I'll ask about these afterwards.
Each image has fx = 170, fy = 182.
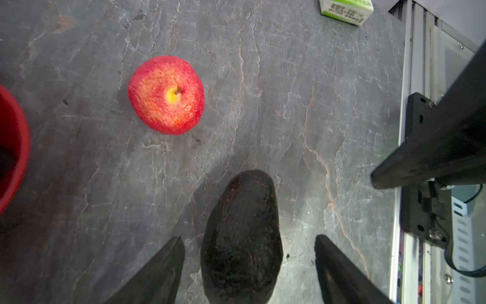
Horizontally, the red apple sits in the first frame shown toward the left.
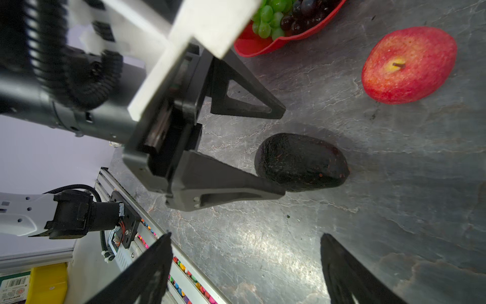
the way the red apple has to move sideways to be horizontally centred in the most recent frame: left.
